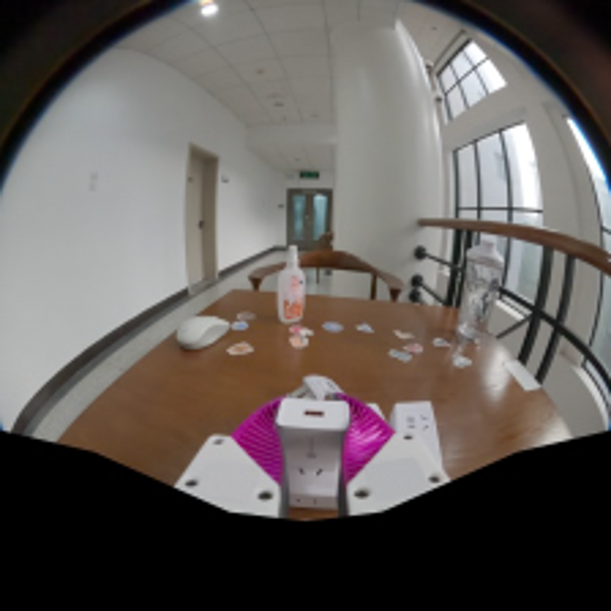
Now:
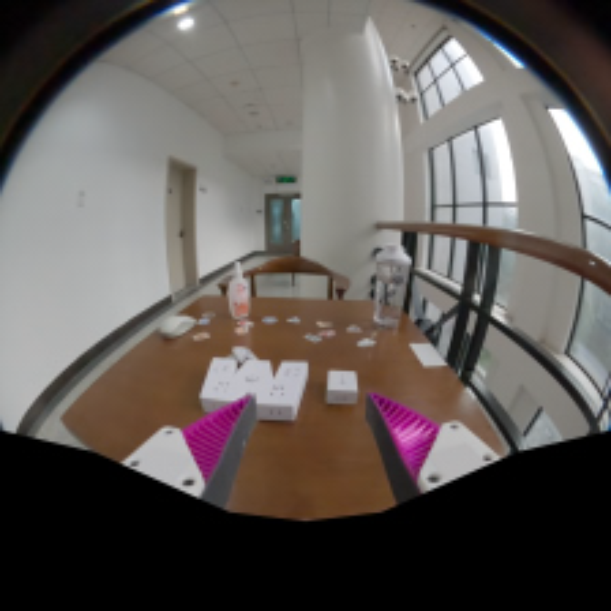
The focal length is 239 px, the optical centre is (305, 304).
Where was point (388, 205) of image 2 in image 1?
[429, 203]
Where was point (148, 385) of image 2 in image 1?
[162, 437]
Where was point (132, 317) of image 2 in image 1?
[145, 309]
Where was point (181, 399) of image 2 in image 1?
hidden
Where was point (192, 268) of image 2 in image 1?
[211, 261]
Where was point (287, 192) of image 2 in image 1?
[310, 187]
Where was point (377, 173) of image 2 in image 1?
[419, 166]
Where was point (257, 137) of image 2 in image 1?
[282, 130]
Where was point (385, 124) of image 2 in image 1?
[425, 117]
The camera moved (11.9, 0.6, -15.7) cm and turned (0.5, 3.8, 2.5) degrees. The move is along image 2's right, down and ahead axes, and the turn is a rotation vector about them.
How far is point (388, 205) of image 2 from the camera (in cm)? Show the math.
Match in image 1: (429, 203)
Lens distortion: too large to triangulate
Depth by eye ≈ 155.0 cm
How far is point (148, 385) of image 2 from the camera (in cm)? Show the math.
Match in image 1: (162, 437)
Lens distortion: too large to triangulate
Depth by eye ≈ 33.0 cm
